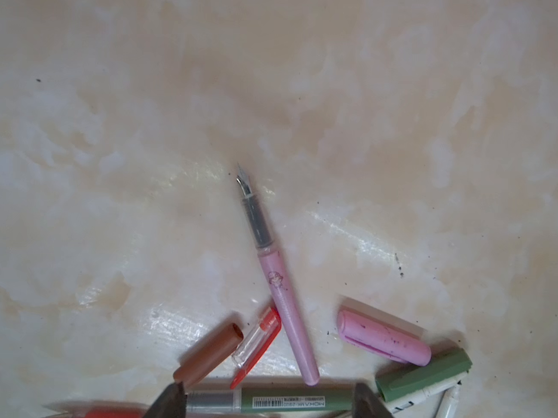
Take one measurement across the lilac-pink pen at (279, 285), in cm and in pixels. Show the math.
True span ≈ 12.5 cm
Edges: (238, 166), (314, 384)
Apparent span = √((314 − 238)² + (384 − 166)²) = 231 px
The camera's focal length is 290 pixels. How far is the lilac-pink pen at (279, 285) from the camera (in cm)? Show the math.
Distance from the camera = focal length × true span / apparent span = 290 × 12.5 / 231 = 15.7 cm
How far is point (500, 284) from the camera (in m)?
0.17
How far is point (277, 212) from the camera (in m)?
0.15
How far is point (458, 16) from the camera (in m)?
0.14
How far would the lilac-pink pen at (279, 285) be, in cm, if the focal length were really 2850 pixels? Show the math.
Distance from the camera = focal length × true span / apparent span = 2850 × 12.5 / 231 = 154.2 cm
